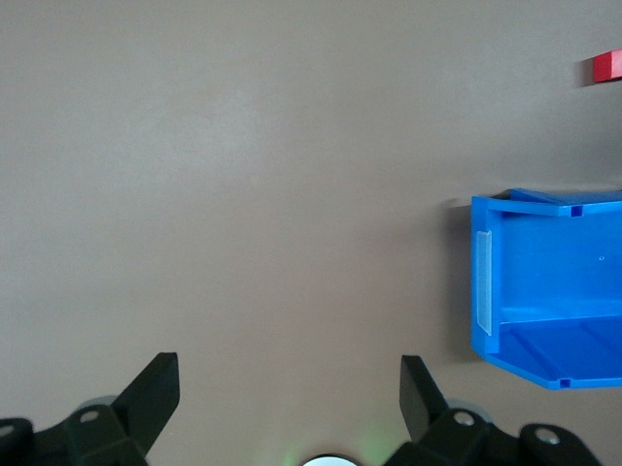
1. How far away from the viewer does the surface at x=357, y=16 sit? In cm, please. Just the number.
54.5
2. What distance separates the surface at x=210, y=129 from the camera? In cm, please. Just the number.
58.9
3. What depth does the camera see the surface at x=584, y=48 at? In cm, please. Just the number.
53.8
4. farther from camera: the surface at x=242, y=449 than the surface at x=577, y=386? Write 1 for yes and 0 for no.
1
